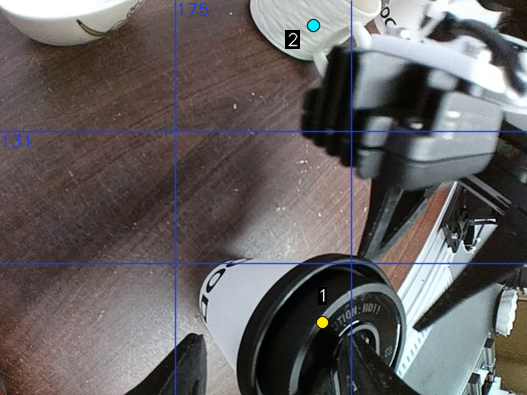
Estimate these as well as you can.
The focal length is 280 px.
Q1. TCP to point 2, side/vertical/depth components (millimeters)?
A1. right: 32, then up: 143, then forward: 176

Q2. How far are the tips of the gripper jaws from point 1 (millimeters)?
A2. 22

